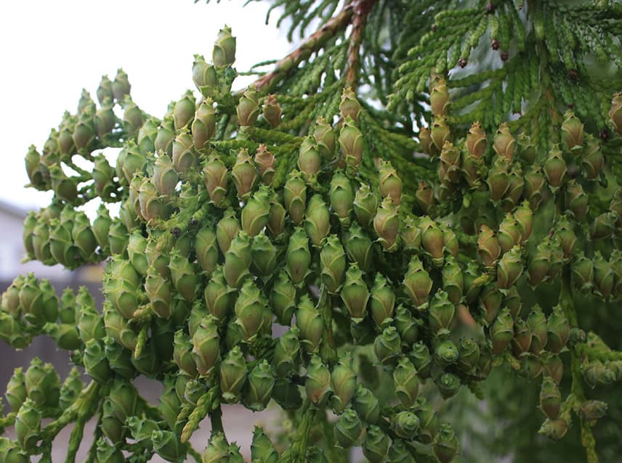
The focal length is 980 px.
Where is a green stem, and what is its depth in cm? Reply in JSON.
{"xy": [328, 328], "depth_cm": 21.0}
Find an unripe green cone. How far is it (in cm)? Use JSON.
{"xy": [252, 313], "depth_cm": 19.3}
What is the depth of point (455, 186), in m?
0.225
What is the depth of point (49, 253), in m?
0.248
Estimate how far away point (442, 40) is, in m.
0.245
